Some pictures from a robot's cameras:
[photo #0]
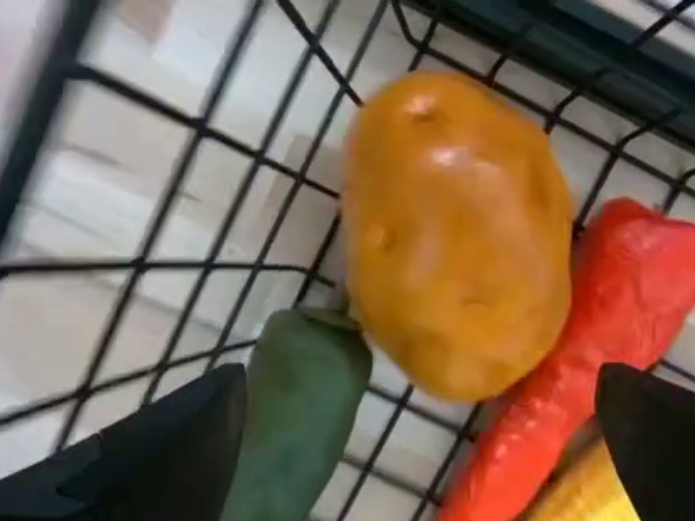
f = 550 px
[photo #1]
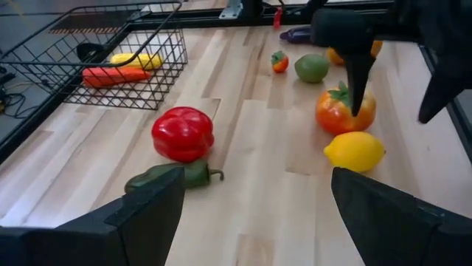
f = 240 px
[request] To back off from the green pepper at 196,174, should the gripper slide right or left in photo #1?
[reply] right
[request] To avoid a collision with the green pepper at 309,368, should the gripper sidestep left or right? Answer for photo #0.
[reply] right
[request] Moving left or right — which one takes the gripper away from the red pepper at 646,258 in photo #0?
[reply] left
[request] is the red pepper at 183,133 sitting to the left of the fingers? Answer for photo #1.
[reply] Yes
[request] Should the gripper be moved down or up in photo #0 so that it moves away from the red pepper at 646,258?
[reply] down
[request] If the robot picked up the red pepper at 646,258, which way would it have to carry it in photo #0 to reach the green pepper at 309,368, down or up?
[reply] down
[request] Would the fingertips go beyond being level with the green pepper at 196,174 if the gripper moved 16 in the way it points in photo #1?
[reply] Yes
